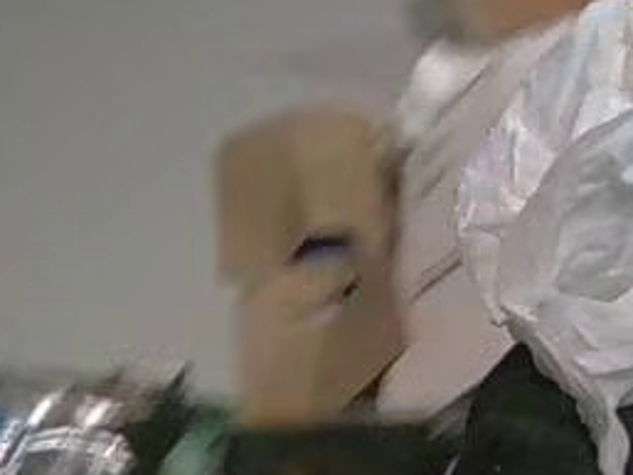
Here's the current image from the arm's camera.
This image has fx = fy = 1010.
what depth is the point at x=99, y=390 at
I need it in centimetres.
23.1 cm

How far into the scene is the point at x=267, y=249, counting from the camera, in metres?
0.306 m

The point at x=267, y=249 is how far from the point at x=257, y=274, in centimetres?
1.0 cm

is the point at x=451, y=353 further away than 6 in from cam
Yes

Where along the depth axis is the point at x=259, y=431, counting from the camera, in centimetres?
19.4 cm

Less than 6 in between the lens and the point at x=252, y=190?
No

